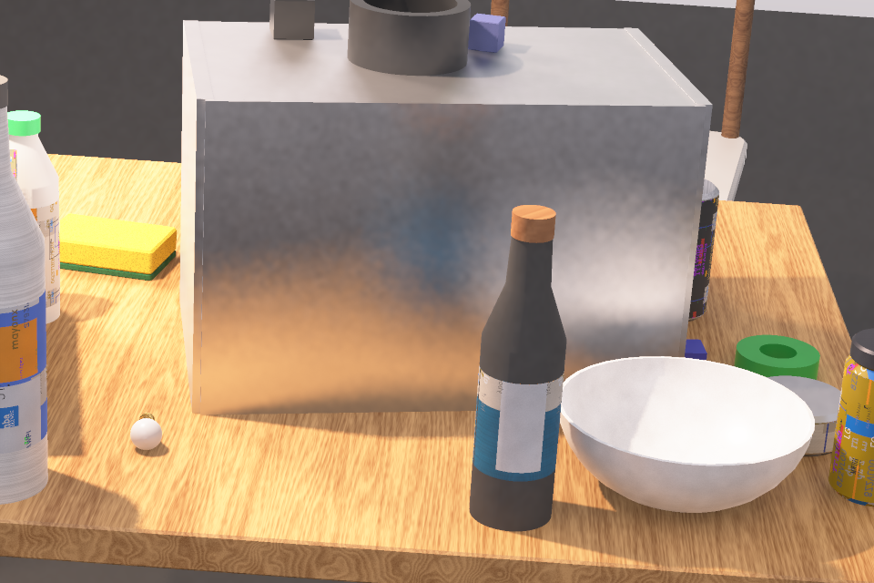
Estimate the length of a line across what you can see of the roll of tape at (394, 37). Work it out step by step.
Real span ≈ 9.6 cm
Edges: (348, 37), (468, 37)
Apparent span = 468 - 348 = 120 px
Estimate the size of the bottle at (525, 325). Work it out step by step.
Real span ≈ 23.6 cm
Edges: (508, 531), (535, 205)
Apparent span = √((535 - 508)² + (531 - 205)²) = 327 px
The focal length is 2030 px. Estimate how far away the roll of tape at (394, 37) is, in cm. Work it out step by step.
Distance = focal length × real span / apparent span = 2030 × 9.6 / 120 = 162.4 cm
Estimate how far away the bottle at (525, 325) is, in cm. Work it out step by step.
Distance = focal length × real span / apparent span = 2030 × 23.6 / 327 = 146.5 cm
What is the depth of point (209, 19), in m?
5.518
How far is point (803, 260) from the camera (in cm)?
201.0
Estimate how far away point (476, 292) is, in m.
1.599
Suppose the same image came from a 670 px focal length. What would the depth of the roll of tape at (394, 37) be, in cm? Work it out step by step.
Distance = focal length × real span / apparent span = 670 × 9.6 / 120 = 53.6 cm
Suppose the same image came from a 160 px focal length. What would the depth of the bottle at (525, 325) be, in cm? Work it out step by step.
Distance = focal length × real span / apparent span = 160 × 23.6 / 327 = 11.5 cm
